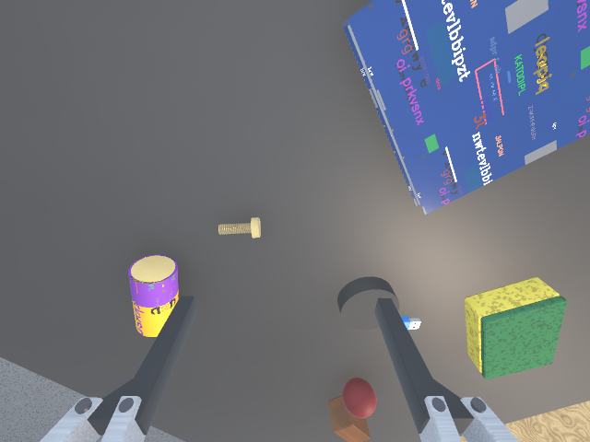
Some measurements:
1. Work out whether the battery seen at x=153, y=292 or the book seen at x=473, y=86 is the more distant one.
battery
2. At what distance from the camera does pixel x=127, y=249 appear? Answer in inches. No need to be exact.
8
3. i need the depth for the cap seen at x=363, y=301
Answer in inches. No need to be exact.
9
